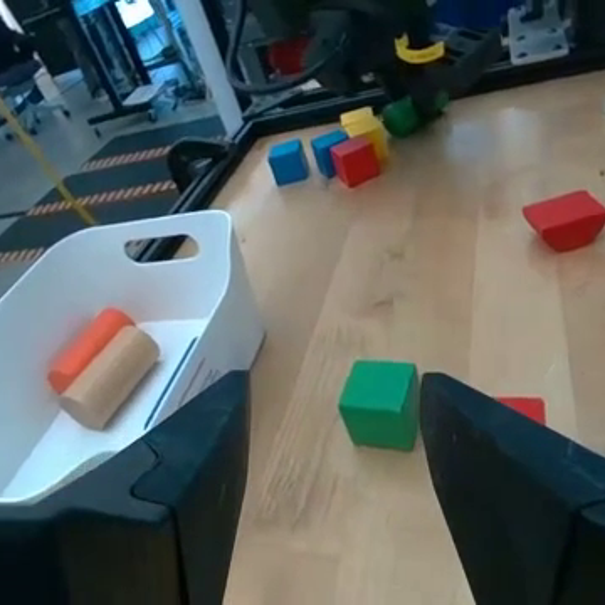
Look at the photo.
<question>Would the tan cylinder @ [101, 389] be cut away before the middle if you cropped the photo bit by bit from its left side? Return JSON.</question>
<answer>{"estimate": "yes"}</answer>
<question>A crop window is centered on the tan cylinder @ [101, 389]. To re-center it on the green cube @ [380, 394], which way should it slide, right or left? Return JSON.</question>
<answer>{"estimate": "right"}</answer>
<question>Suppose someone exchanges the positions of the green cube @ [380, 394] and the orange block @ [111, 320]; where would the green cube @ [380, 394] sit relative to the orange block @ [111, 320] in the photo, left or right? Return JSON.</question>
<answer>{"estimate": "left"}</answer>
